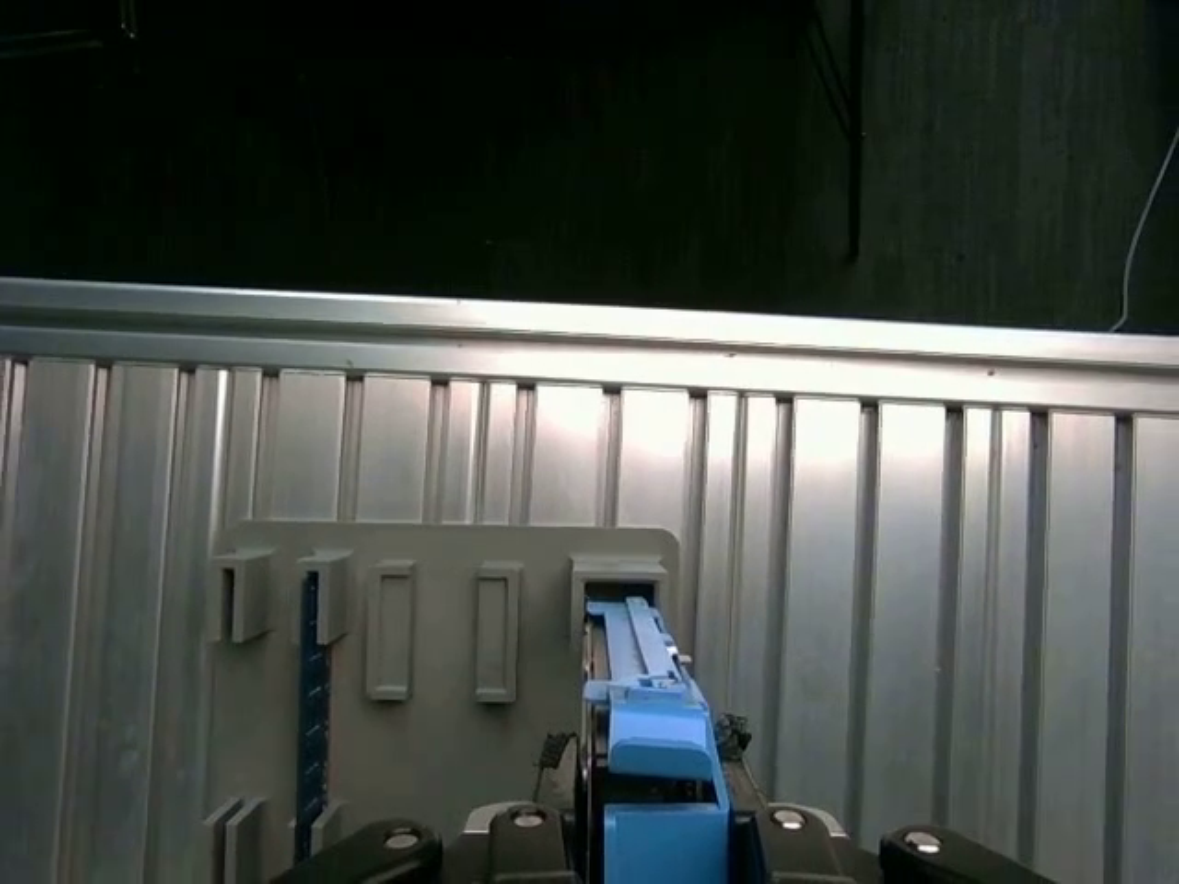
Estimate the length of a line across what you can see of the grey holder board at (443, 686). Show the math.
Real size ≈ 13.4 cm
Opposite edges: (442, 833), (445, 525)
Size in pixels = √((445 − 442)² + (833 − 525)²) = 308 px
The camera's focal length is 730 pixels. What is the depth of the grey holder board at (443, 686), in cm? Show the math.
Distance = focal length × real size / size in pixels = 730 × 13.4 / 308 = 31.8 cm
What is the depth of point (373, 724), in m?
0.318
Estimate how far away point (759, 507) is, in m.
0.333
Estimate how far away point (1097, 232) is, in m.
1.106
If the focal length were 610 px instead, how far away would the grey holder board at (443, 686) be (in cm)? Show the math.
Distance = focal length × real size / size in pixels = 610 × 13.4 / 308 = 26.5 cm
